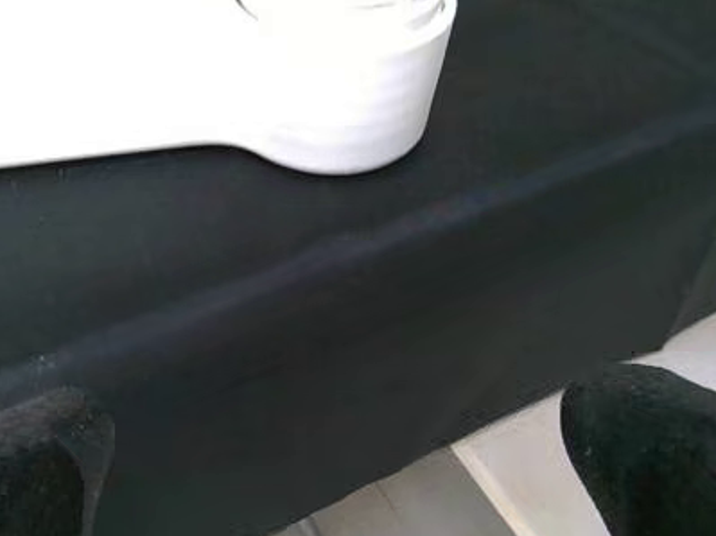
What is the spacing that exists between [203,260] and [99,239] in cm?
3.5

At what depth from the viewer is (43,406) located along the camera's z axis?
0.09 metres

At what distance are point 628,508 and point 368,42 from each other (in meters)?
0.17

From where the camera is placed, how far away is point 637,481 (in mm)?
86

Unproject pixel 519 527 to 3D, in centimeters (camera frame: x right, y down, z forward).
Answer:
(18.6, 30.1, 84.6)

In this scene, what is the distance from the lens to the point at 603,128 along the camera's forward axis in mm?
291

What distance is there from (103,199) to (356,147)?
0.09 metres

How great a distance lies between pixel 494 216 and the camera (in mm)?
260

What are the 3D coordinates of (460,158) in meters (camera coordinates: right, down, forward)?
(0.036, -0.039, 0.270)

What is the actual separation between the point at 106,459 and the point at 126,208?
15.6 cm

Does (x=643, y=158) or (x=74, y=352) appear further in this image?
(x=643, y=158)

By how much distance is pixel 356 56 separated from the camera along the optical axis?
0.747ft

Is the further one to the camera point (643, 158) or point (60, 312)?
point (643, 158)

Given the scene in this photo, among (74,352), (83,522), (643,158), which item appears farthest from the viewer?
(643,158)

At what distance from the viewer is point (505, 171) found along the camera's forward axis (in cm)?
26.8

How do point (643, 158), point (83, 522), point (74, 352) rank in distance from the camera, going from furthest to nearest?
point (643, 158), point (74, 352), point (83, 522)

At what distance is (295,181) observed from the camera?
25.3 cm

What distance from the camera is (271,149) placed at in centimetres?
25.6

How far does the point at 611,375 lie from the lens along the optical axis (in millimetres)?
102

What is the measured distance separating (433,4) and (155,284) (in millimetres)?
118

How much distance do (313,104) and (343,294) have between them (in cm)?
6.2

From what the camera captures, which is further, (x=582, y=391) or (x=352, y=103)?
(x=352, y=103)

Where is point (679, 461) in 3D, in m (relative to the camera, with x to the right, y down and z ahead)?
(0.034, 0.021, 0.079)
